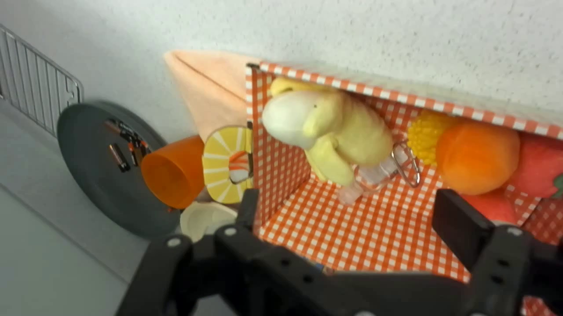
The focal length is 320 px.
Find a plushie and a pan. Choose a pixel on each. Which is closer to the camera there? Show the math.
Plushie: at (363, 131), depth ≈ 24.9 cm
Pan: at (110, 175), depth ≈ 53.0 cm
Depths: 24.9 < 53.0
Answer: plushie
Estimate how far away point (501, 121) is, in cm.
17.2
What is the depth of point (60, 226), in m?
0.528
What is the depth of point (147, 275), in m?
0.093
